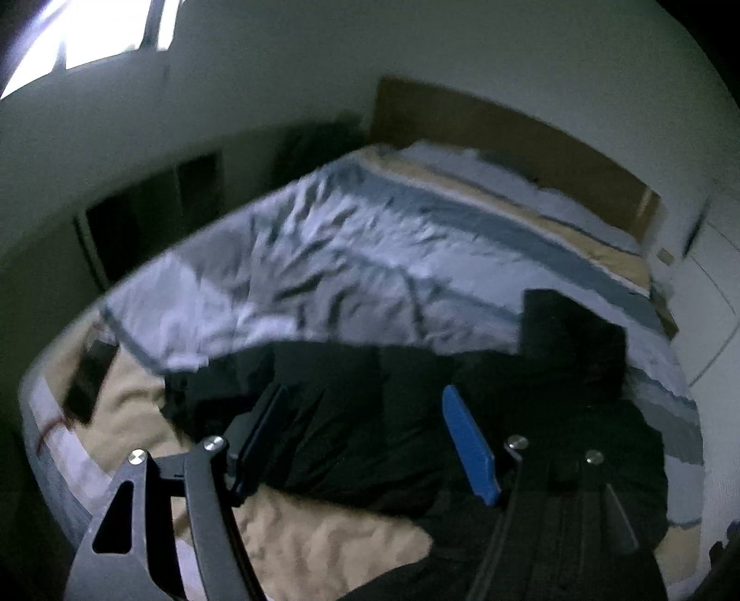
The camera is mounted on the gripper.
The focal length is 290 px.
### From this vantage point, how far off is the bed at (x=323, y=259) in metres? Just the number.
0.610

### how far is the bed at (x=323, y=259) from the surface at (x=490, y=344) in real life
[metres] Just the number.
0.390

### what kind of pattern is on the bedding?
it has wide stripes in blue, grey and tan shades.

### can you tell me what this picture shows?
a dim bedroom seen from a gripper camera, with a dark padded jacket spread out on a bed and two gripper fingers in the foreground.

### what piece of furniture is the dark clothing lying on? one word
bed

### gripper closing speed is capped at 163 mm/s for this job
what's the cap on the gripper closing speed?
163 mm/s

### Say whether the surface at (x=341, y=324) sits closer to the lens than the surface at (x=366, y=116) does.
Yes.

